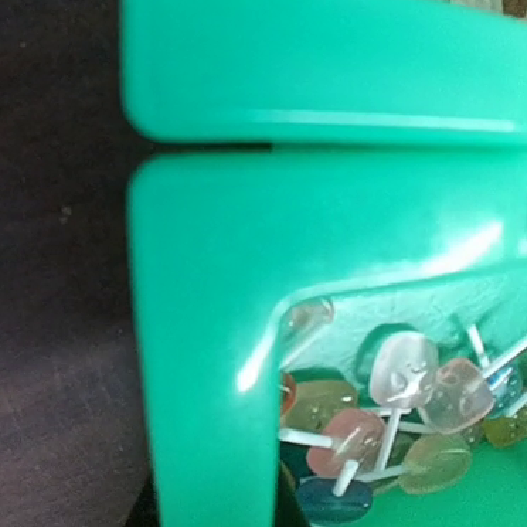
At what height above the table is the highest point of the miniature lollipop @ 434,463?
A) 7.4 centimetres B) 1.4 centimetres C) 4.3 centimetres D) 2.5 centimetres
D)
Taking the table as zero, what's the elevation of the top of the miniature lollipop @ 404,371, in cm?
1.7 centimetres
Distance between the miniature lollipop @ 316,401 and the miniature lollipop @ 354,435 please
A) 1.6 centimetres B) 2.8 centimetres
A)
